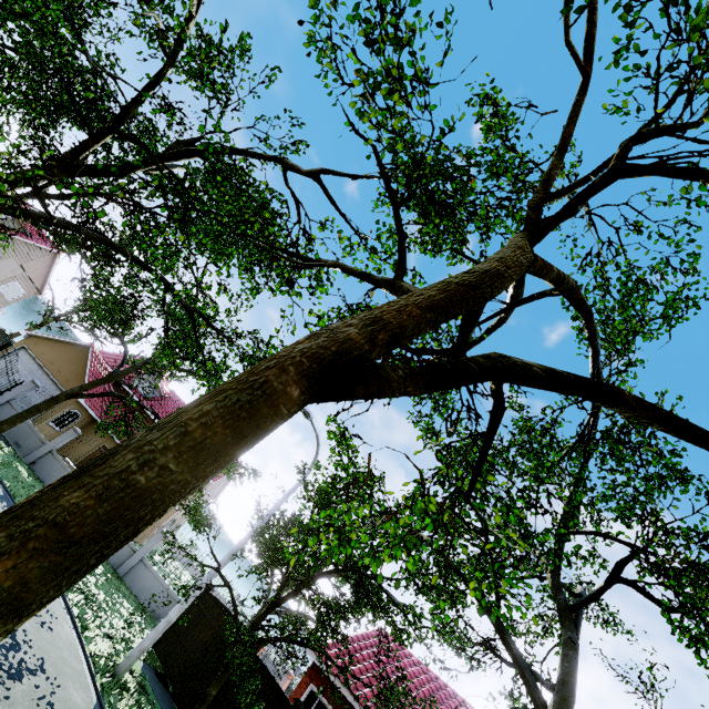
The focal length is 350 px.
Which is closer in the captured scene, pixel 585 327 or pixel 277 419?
pixel 277 419

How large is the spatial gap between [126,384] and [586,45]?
74.2 ft

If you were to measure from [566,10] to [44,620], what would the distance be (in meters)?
15.9

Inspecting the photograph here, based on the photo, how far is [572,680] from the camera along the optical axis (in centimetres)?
790

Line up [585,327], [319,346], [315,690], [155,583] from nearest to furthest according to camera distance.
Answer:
[319,346]
[585,327]
[315,690]
[155,583]

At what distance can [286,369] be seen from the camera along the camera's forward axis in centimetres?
232

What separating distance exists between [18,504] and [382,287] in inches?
190

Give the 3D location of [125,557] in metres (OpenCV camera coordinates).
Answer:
(-11.19, 9.95, 17.34)

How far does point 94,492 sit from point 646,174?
6.47 m

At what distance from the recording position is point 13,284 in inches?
1249

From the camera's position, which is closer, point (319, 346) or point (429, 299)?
point (319, 346)

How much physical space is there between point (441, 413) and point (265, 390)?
40.6ft

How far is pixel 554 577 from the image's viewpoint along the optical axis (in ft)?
32.7

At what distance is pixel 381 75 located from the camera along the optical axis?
15.6 feet

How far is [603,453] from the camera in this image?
9883mm

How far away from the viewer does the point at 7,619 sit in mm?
1546

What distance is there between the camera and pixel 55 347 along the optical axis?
2475 centimetres

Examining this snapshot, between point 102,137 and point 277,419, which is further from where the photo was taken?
point 102,137

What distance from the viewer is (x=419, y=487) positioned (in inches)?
204

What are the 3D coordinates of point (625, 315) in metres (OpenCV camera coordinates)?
(5.71, -0.83, 7.47)

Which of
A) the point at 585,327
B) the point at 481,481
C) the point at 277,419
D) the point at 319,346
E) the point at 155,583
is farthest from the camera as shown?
the point at 155,583

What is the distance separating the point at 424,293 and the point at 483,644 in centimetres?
1119

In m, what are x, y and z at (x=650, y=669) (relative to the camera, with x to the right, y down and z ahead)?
(13.43, 14.28, 16.06)
